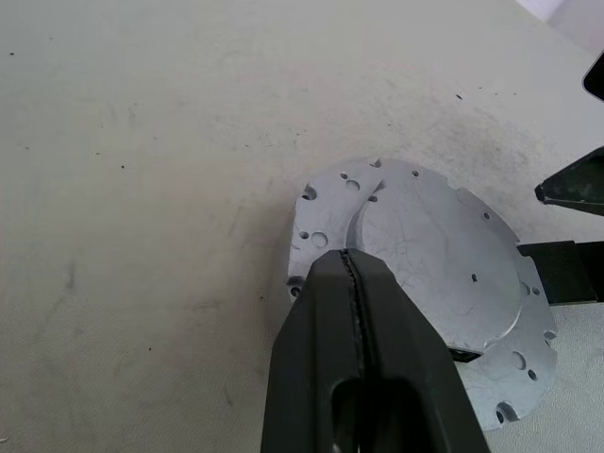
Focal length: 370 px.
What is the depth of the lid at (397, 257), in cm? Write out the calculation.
Actual size ≈ 10.5 cm
Endpoints: (302, 193), (556, 364)
Size in the image = √((556 − 302)² + (364 − 193)²) = 306 px
Depth = focal length × actual size / size in the image = 370 × 10.5 / 306 = 12.7 cm
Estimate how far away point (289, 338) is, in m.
0.064
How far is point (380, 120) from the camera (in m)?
0.235
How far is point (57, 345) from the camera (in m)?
0.113
